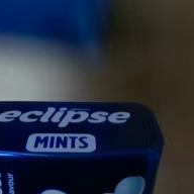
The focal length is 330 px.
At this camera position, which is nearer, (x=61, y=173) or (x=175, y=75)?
(x=61, y=173)

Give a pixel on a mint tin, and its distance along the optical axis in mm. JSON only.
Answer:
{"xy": [62, 183], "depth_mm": 57}

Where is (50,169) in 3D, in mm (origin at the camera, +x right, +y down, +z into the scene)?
(-8, 12, 56)

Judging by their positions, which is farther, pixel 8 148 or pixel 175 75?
pixel 175 75

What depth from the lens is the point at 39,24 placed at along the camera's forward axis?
0.132 metres

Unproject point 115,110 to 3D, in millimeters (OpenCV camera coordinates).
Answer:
(4, 3, 66)

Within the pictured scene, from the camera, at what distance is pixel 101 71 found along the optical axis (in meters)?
0.147

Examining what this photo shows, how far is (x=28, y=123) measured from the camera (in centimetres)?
6.1

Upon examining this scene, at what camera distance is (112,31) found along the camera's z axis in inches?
5.56

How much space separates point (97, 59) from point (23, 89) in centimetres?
3.6

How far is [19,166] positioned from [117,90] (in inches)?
3.83

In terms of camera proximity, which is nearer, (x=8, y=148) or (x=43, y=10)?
(x=8, y=148)

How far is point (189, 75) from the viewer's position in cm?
14.8

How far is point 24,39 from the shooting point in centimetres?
13.5

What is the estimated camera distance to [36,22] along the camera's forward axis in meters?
0.132

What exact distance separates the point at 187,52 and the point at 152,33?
18mm

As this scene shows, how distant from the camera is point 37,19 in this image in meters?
0.132

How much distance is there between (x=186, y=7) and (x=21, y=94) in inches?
3.17
